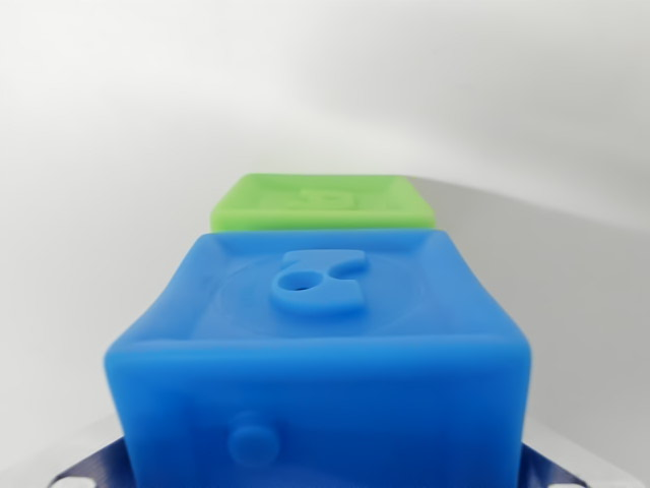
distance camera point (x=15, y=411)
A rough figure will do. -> 19 cm
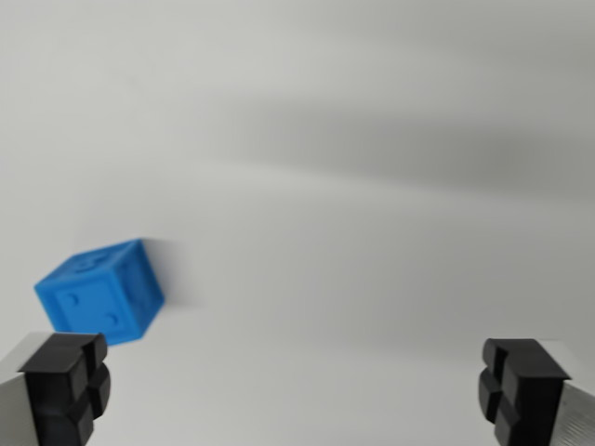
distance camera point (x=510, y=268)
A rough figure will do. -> 34 cm
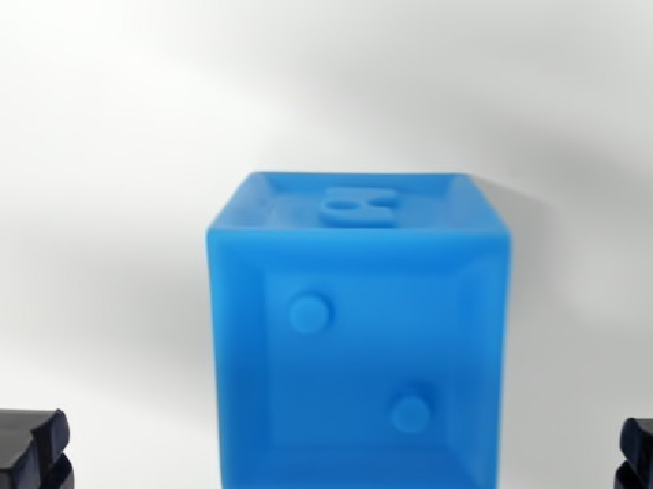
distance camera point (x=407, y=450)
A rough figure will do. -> 12 cm
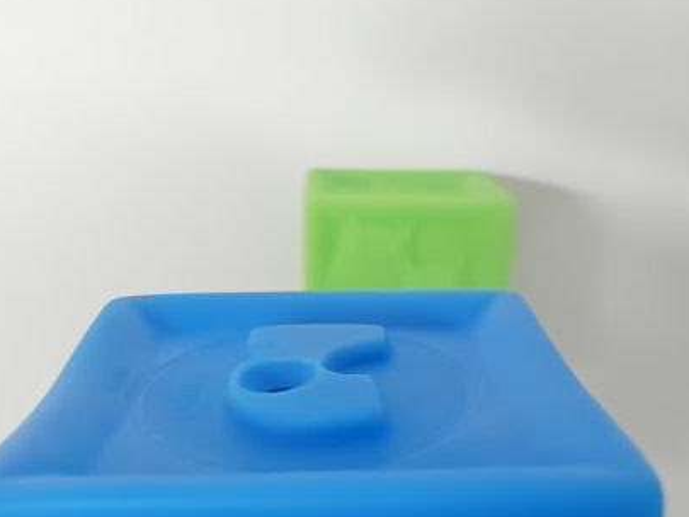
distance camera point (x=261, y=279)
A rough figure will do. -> 27 cm
